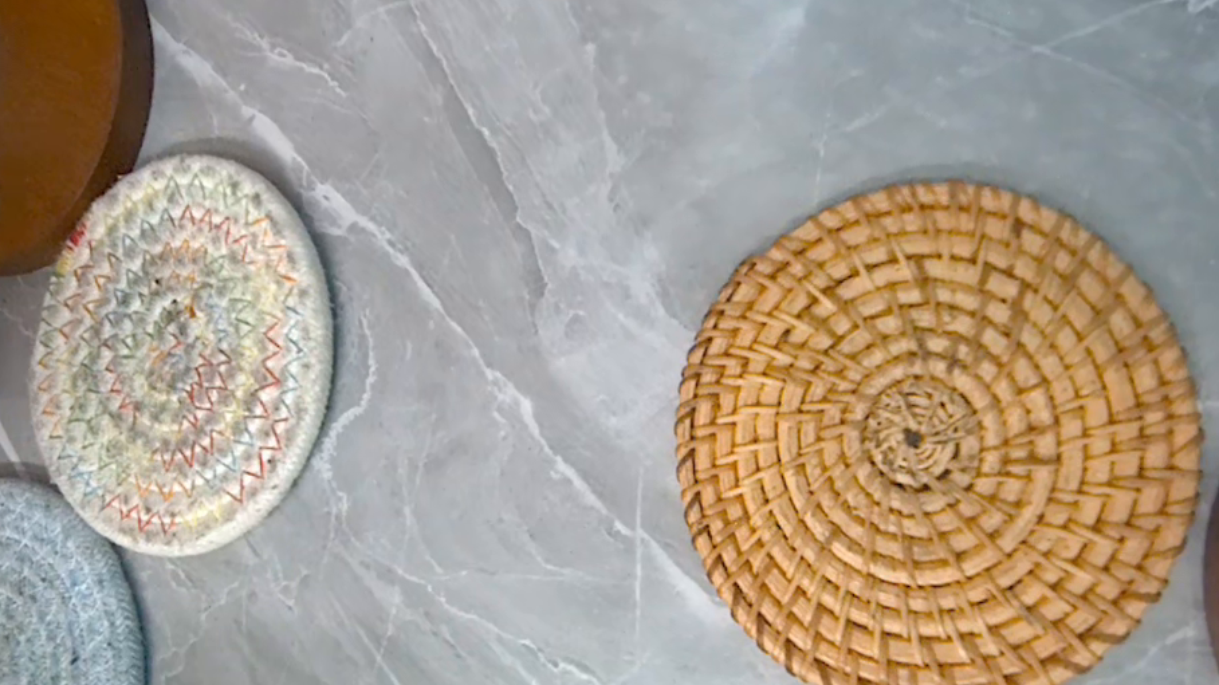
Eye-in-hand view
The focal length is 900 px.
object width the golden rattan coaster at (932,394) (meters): 0.11
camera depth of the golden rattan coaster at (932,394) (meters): 0.19
